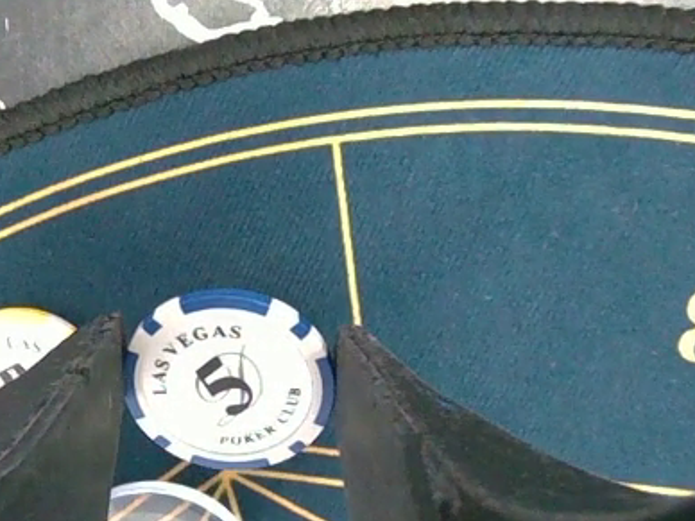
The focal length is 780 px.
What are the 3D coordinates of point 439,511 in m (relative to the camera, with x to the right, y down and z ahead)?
(0.008, 0.023, 0.075)

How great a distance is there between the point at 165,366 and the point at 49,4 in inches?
3.28

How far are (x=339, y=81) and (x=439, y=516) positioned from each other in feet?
0.353

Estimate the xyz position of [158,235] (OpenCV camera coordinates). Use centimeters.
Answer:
(-4.1, -0.5, 16.5)

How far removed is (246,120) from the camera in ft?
0.533

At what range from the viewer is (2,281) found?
165 millimetres

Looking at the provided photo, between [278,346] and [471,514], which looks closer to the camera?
[471,514]

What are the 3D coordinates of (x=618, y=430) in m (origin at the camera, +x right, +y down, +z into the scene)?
(0.058, 0.037, 0.179)

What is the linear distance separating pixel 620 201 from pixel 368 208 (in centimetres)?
5.2

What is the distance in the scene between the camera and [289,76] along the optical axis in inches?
6.36

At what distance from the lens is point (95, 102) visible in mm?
160

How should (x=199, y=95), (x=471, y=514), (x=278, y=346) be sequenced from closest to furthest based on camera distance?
(x=471, y=514), (x=278, y=346), (x=199, y=95)

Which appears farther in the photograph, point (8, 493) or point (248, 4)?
point (248, 4)

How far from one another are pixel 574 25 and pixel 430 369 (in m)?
0.078

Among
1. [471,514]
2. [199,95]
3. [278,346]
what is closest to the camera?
[471,514]

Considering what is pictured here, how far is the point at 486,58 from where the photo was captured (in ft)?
0.537

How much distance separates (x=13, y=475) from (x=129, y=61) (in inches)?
4.35

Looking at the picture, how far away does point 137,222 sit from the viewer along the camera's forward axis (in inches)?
6.48

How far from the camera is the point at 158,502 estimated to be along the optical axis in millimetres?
173

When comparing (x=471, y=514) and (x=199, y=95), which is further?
(x=199, y=95)

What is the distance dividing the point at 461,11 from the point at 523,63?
1.7 cm

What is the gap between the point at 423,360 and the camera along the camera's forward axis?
0.174 meters

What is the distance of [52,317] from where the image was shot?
0.164m
